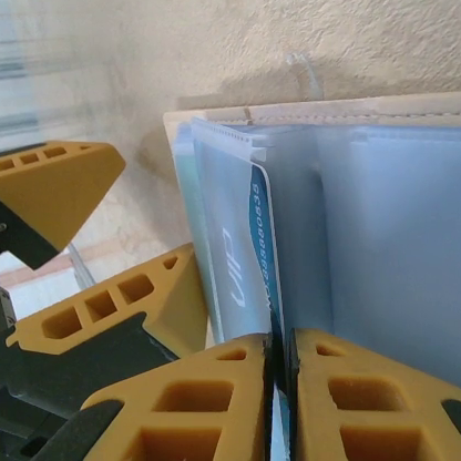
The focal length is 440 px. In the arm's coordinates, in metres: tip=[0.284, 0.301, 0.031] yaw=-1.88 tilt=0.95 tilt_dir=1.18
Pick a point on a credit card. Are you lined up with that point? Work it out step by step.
Credit card: pixel (260, 245)
Going straight down, the gripper lands at: (288, 347)
Offset right in the picture: about -0.010 m
Offset up in the picture: about 0.021 m
Picture right, in the arm's axes = (cos(yaw), sin(yaw)) = (cos(-1.88), sin(-1.88)) = (-0.304, -0.953)
Picture up, in the arm's axes = (-sin(yaw), cos(yaw)) = (0.953, -0.304)
Move = offset right * picture right + offset up * picture up = -0.010 * (-0.304, -0.953) + 0.021 * (0.953, -0.304) = (0.023, 0.003) m
Goal = tip + move = (0.284, 0.301) + (0.023, 0.003) = (0.307, 0.304) m
Length of the move = sqrt(0.023^2 + 0.003^2) = 0.023 m
Lined up (within 0.02 m)? 0.023 >= 0.02, so no
